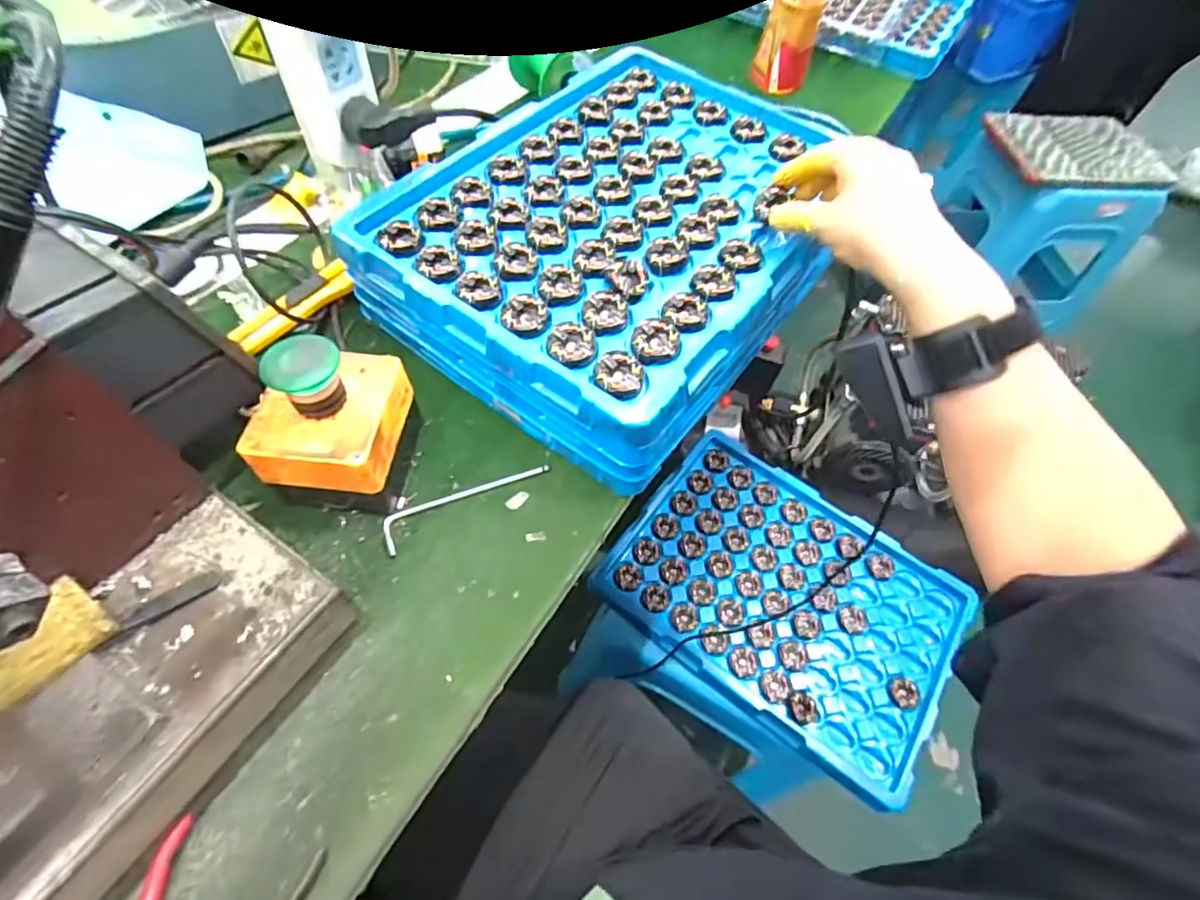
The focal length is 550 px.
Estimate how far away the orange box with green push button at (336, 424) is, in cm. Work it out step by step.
Edges: (257, 368), (412, 409)
Real span ~ 9.6 cm
Span in pixels = sqrt((412 - 257)**2 + (409 - 368)**2) = 160 px
Depth = focal length * real span / span in pixels = 550 * 9.6 / 160 = 33.0 cm
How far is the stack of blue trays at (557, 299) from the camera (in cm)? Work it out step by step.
Edges: (817, 117), (546, 447)
Real span ~ 35.4 cm
Span in pixels = sqrt((817 - 546)**2 + (447 - 117)**2) = 427 px
Depth = focal length * real span / span in pixels = 550 * 35.4 / 427 = 45.6 cm
